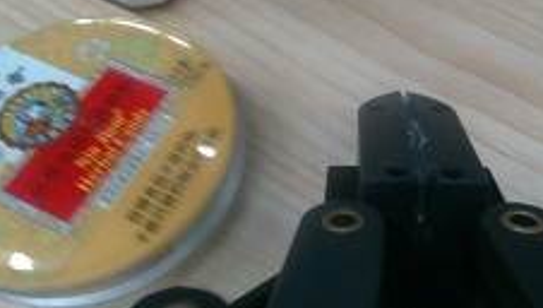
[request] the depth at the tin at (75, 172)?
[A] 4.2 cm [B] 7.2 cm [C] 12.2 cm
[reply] C
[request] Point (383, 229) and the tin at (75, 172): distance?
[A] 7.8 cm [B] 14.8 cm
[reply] A
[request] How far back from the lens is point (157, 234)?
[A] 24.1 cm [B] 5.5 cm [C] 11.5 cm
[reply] C
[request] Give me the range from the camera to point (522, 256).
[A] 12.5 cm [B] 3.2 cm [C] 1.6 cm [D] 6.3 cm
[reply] D
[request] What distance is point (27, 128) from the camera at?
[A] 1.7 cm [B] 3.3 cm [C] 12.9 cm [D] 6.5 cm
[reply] C
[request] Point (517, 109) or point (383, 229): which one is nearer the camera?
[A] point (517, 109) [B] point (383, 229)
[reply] B
